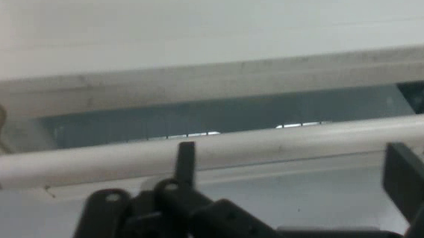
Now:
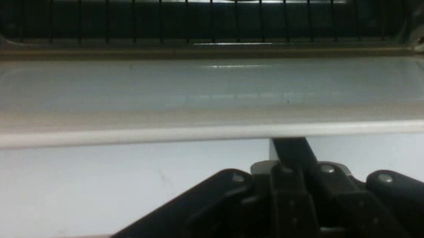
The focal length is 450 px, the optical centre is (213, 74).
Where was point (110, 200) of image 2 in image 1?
out of view
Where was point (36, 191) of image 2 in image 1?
out of view
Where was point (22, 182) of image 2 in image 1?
out of view
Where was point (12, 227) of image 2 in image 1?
out of view
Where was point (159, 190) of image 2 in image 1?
out of view
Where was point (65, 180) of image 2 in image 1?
out of view
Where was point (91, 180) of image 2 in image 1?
out of view
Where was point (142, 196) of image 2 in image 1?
out of view
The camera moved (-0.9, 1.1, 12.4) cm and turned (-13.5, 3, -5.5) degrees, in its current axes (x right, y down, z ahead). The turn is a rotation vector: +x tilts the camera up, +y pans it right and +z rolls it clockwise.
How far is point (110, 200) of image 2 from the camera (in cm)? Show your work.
Match in image 1: out of view, so can't triangulate
Depth by eye ≈ 40.8 cm
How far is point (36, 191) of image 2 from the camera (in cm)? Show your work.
Match in image 1: out of view, so can't triangulate
Depth by eye ≈ 40.2 cm
